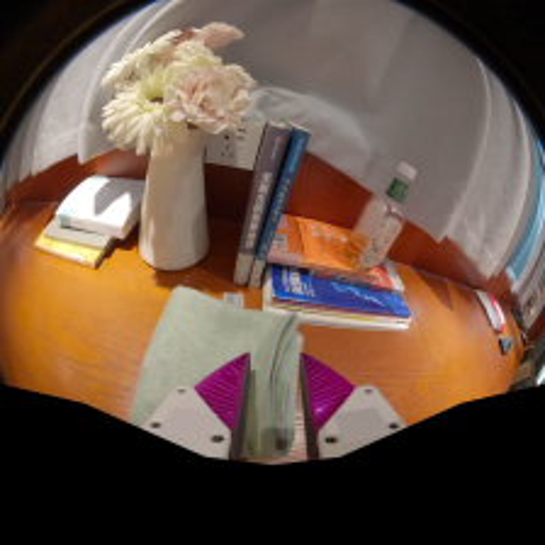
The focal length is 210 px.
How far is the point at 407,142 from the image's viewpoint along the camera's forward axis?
27.7 cm

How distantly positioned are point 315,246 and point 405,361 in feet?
0.891

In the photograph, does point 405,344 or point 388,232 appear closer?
point 388,232

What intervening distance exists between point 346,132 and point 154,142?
13.01 inches

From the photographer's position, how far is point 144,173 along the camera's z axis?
36.3 cm

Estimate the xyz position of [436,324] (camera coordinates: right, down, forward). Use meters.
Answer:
(0.404, 0.131, 0.394)

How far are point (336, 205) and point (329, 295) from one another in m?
0.212

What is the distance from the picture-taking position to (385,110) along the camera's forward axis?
274 mm

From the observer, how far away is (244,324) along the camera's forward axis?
0.870 feet

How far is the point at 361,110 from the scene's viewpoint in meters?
0.294

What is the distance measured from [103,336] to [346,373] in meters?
0.344

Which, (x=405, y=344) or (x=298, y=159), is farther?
(x=405, y=344)

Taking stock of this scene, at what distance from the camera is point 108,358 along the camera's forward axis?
0.188 meters

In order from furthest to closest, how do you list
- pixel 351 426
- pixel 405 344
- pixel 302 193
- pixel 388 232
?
pixel 302 193 → pixel 405 344 → pixel 388 232 → pixel 351 426

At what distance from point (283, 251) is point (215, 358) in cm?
19.6

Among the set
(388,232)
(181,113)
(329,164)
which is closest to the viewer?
(181,113)

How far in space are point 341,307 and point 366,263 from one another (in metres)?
0.086

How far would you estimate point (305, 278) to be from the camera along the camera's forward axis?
0.351 metres

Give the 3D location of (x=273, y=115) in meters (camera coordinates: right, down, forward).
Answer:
(0.001, -0.264, 0.288)

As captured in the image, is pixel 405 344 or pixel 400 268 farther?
pixel 400 268

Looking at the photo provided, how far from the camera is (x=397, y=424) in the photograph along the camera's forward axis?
0.060 metres

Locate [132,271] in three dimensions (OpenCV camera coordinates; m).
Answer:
(-0.230, -0.001, 0.295)

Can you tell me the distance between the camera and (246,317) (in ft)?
0.889
